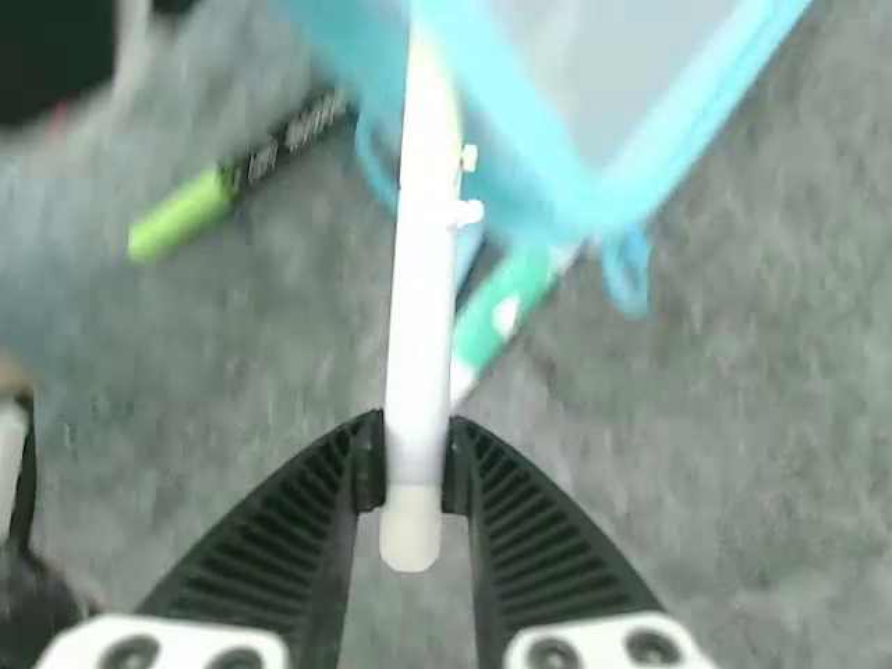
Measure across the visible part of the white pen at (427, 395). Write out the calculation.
Real size ≈ 10.0 cm
Edge pixels: (416, 571), (449, 72)
Size in the image = √((449 − 416)² + (571 − 72)²) = 500 px
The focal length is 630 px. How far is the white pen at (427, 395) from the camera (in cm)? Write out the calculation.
Distance = focal length × real size ÷ size in the image = 630 × 10.0 ÷ 500 = 12.6 cm
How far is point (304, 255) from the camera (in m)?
0.23
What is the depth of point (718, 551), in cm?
25.8
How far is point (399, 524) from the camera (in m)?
0.13
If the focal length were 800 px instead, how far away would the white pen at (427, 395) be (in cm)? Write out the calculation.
Distance = focal length × real size ÷ size in the image = 800 × 10.0 ÷ 500 = 16.0 cm
